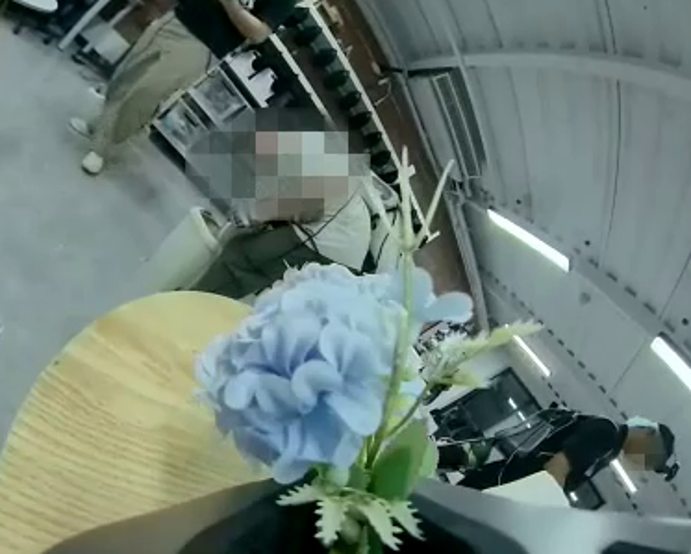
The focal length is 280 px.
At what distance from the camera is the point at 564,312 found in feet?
10.63

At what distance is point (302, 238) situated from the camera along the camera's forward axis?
1066mm

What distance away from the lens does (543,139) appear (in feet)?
7.21

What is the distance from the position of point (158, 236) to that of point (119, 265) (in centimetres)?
49.2

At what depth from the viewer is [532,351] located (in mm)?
4019

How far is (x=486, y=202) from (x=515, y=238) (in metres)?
0.62

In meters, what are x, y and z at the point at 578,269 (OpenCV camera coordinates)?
(2.334, -0.170, 2.399)

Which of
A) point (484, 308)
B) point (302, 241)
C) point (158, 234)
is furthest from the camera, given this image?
point (484, 308)

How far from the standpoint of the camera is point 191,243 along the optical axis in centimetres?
124.5

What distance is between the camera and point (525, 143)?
2467 millimetres

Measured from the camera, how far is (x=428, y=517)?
67 mm

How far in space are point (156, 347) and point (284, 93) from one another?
291.6 cm

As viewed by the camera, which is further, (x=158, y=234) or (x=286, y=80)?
(x=286, y=80)

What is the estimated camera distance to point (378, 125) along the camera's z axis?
2803mm

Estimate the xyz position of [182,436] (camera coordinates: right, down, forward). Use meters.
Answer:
(-0.122, 0.113, 0.166)

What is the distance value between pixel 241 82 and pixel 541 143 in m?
2.72

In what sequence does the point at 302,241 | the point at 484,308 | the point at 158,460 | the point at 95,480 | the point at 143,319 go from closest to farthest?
the point at 95,480
the point at 158,460
the point at 143,319
the point at 302,241
the point at 484,308

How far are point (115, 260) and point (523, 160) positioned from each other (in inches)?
136.99

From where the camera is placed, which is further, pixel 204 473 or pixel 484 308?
pixel 484 308

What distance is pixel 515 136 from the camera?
2.52 meters

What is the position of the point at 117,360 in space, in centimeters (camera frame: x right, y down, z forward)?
(-15.9, 5.1, 15.6)

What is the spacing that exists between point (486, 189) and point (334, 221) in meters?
3.35

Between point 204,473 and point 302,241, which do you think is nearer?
point 204,473
